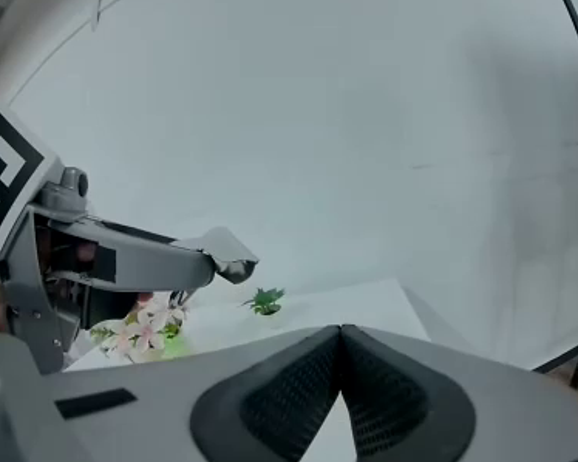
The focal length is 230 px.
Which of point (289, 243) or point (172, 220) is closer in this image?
point (289, 243)

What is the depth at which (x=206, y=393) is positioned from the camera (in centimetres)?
6.0

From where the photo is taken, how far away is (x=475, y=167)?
57.4 cm

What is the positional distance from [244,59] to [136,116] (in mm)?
473

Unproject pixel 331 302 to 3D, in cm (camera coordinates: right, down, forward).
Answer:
(11.1, 19.7, 62.4)

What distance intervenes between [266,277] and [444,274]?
59.7 cm

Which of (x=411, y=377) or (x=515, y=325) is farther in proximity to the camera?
(x=515, y=325)

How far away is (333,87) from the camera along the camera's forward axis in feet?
2.06

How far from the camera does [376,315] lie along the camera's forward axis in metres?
0.50

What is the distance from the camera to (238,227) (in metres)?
0.78

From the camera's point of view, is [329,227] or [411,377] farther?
[329,227]

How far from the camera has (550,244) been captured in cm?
54.6

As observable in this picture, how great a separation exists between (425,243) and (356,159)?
0.35m

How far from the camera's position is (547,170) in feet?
1.64

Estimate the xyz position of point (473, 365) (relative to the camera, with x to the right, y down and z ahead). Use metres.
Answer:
(0.059, 0.047, 0.057)

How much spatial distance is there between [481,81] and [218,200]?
97.4 centimetres

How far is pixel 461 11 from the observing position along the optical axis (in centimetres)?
46.3

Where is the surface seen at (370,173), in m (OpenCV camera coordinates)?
(0.240, -0.172, 0.655)

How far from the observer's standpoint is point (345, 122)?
642mm

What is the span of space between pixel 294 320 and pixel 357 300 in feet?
0.57

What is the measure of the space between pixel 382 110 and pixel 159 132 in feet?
2.53
